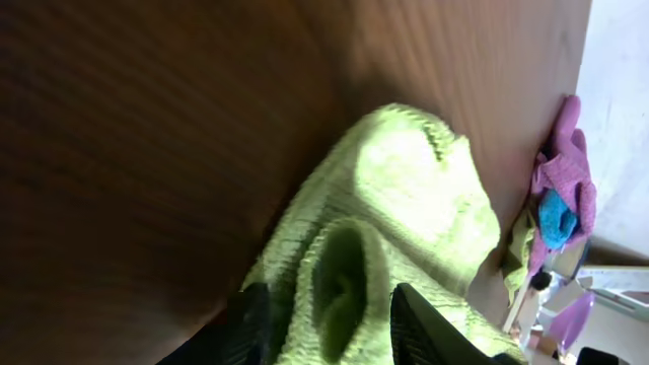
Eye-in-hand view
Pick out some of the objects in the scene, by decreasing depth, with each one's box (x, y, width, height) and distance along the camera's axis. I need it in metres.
1. blue cloth: [538, 190, 40, 59]; 0.464 m
2. purple cloth: [529, 95, 67, 180]; 0.421 m

